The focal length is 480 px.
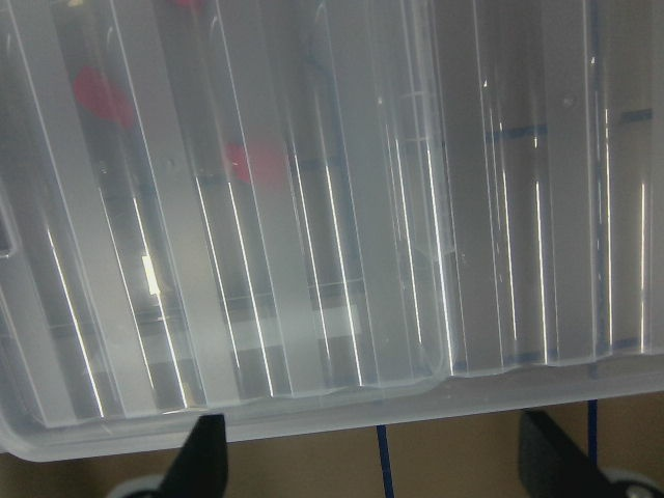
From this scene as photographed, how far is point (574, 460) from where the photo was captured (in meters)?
0.12

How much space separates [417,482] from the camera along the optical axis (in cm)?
56.3

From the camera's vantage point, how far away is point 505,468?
559 mm

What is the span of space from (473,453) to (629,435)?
18.0 cm

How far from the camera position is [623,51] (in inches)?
17.76

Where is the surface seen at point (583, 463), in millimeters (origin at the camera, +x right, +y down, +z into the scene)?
(58, 51, 113)

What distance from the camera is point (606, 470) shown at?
0.56 meters

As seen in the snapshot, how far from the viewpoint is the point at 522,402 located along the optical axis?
35.9cm

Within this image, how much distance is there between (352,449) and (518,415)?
193 millimetres

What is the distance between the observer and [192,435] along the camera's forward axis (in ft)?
0.43

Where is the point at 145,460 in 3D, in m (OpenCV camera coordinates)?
(-0.225, 0.250, 0.558)

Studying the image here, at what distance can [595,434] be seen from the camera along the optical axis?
549 mm

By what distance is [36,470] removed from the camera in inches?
22.19

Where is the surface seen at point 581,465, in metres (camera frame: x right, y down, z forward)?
(0.057, 0.052, 0.113)
